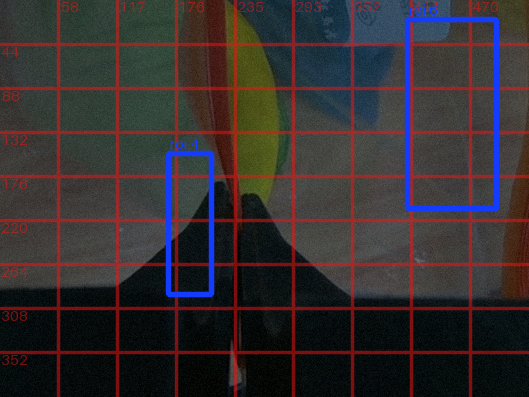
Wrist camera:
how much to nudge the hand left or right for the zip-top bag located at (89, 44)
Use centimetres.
6.0 centimetres left
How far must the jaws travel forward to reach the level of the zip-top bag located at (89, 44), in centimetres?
approx. 8.2 centimetres
